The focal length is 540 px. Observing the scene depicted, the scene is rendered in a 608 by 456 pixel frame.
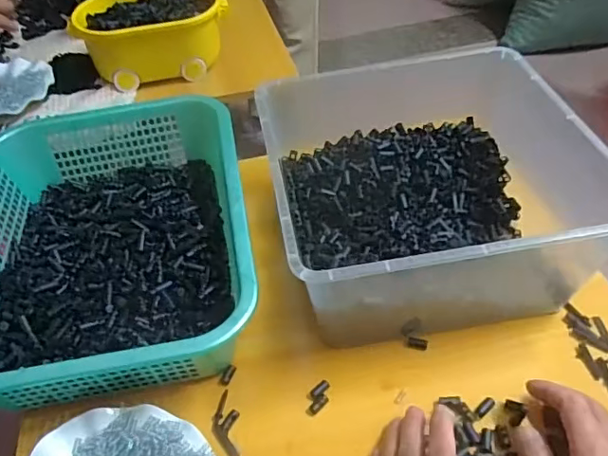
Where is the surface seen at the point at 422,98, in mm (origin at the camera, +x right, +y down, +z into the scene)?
(145, -158, 679)

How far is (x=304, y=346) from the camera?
0.52m

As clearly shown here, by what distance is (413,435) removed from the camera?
42.7 centimetres

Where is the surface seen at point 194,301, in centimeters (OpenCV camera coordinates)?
(-10.6, 7.3, 51.5)

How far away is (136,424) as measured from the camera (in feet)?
1.49

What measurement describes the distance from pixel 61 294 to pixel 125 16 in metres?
0.54

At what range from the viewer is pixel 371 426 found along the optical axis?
0.47m

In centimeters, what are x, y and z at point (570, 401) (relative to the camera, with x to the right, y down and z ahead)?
(20.1, 13.2, 41.0)

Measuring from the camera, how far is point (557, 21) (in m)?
1.79

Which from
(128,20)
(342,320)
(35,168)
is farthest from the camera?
(128,20)

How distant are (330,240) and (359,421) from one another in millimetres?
181

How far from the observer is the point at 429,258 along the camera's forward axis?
417mm

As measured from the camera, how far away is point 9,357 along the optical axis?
1.597ft

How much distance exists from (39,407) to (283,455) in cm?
23.2

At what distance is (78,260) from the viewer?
557 mm

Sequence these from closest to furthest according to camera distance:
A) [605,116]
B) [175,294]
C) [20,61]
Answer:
[175,294], [20,61], [605,116]

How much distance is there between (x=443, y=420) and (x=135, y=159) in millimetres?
512

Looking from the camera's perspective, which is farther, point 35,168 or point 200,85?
point 200,85

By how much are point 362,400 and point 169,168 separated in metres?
0.41

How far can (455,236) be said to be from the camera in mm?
578

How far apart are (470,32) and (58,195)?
1.72 m

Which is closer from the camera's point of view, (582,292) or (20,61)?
(582,292)
